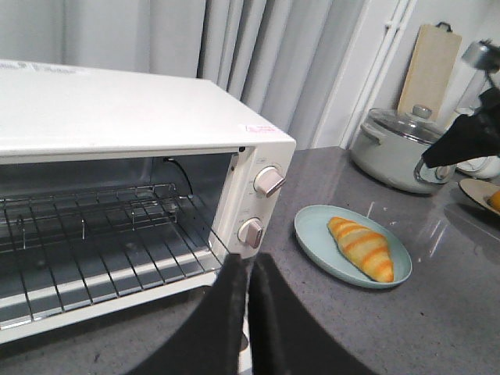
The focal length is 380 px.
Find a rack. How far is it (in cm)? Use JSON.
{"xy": [86, 248], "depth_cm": 45.7}
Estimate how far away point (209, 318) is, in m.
0.074
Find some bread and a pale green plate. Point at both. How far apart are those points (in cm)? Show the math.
Bread: pixel (362, 245), depth ~ 59.4 cm
Pale green plate: pixel (316, 241), depth ~ 60.9 cm
Gap in the image plane ~ 6.7 cm
Depth gap = 60.9 - 59.4 = 1.5 cm
Total distance = sqrt(gap in the image plane**2 + depth gap**2) = sqrt(6.7**2 + 1.5**2) = 6.9 cm
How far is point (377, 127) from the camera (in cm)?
91.6
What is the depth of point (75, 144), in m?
0.308
